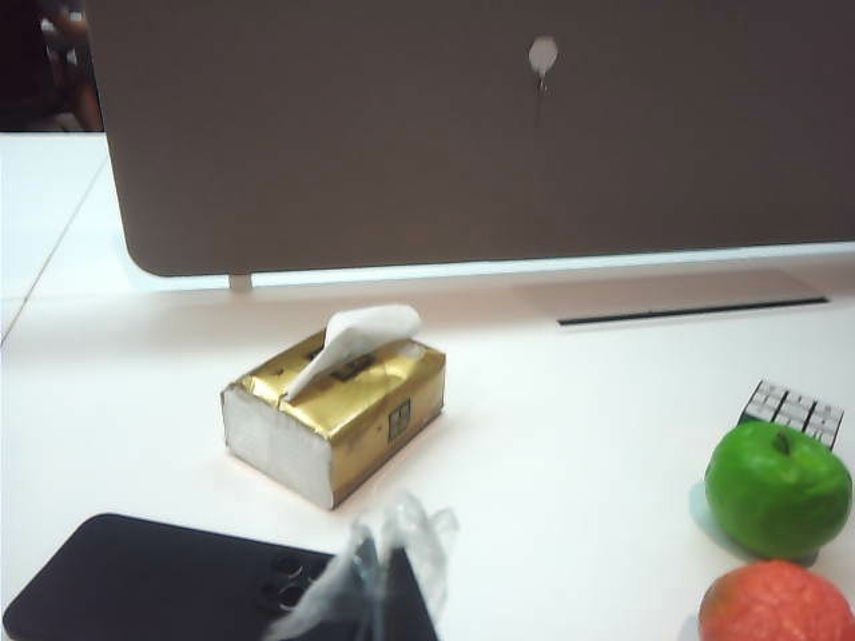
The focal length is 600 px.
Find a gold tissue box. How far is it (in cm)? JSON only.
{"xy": [322, 441], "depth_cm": 36.6}
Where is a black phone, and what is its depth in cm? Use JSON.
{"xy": [131, 580], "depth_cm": 32.4}
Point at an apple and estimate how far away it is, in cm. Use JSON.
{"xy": [779, 488], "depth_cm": 35.3}
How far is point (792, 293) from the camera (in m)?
0.756
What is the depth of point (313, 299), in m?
0.644
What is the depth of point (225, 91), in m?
0.541
